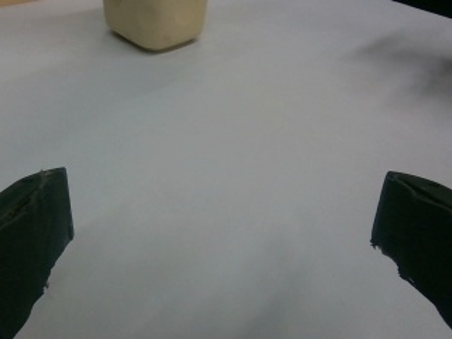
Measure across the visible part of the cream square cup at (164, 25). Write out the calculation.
True size ≈ 9.2 cm
Endpoints: (109, 25), (202, 25)
Apparent size = 202 - 109 = 93 px
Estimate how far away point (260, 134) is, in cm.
22.6
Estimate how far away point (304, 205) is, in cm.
18.3
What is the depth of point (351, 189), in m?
0.197
